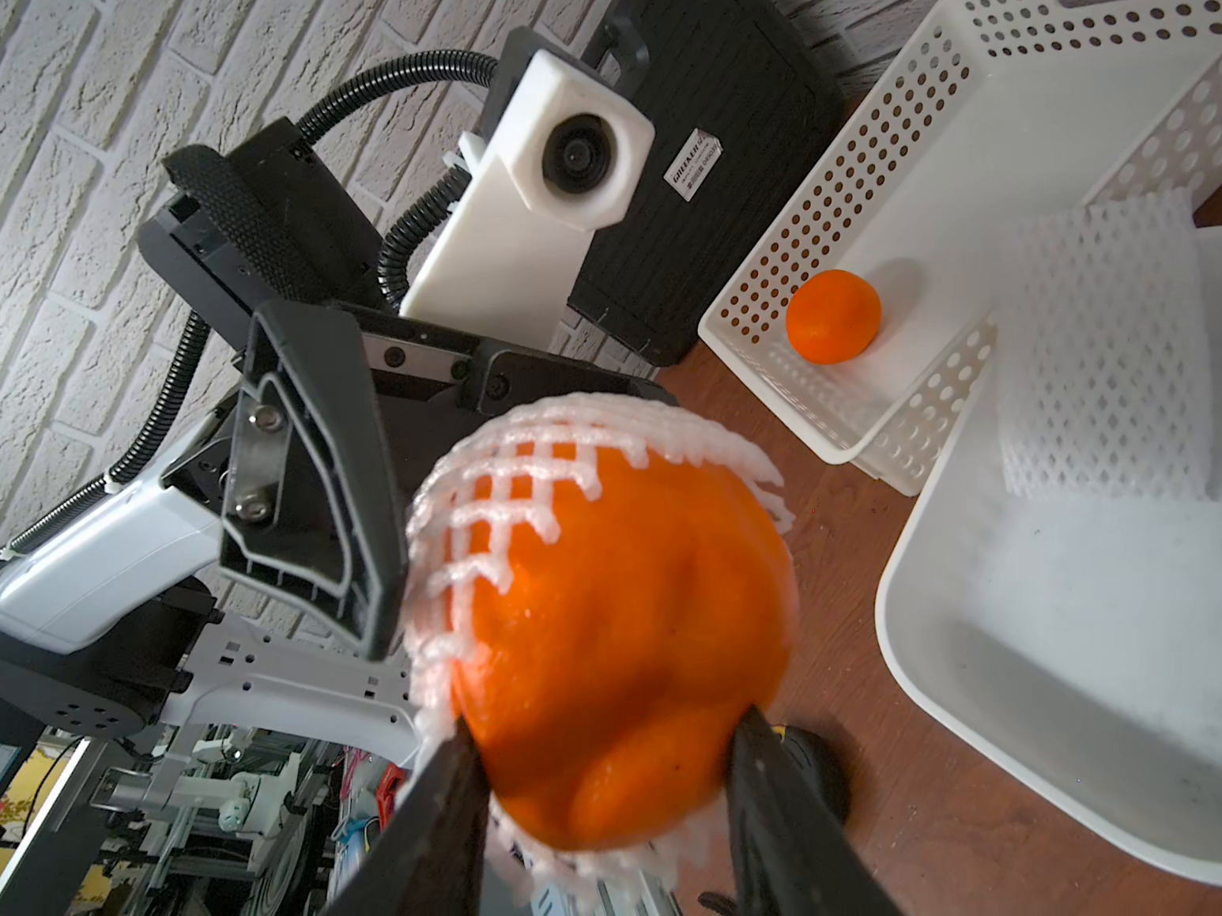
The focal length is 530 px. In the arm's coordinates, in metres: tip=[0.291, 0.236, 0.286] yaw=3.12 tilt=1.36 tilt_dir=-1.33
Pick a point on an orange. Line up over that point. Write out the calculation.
Orange: at (618, 623)
Where the gripper would land: (616, 736)
Offset right in the image ≈ 0.017 m
Offset up in the image ≈ 0.009 m
Image right, in the arm's axes = (cos(yaw), sin(yaw)) = (cos(3.12), sin(3.12)) = (-1.000, 0.022)
Image up, in the arm's axes = (-sin(yaw), cos(yaw)) = (-0.022, -1.000)
Move = offset right × image right + offset up × image up = 0.017 × (-1.000, 0.022) + 0.009 × (-0.022, -1.000) = (-0.017, -0.009) m
Goal = tip + move = (0.291, 0.236) + (-0.017, -0.009) = (0.274, 0.227) m
Length of the move = √((-0.017)² + (-0.009)²) = 0.019 m
Lined up to begin with (within 0.02 m)? 0.019 < 0.02, so yes
